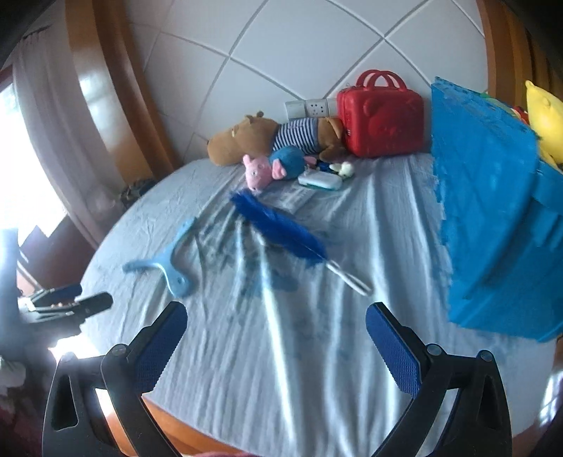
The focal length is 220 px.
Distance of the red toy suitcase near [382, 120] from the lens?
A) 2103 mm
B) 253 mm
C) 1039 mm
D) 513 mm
D)
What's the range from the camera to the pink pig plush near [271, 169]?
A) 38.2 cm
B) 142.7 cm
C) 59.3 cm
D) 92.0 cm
C)
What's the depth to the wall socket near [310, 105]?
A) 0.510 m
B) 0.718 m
B)
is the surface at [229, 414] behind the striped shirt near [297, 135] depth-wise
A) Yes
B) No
B)
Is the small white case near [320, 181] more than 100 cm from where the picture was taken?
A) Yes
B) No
B)
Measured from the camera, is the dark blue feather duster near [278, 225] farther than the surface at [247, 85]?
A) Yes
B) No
B)
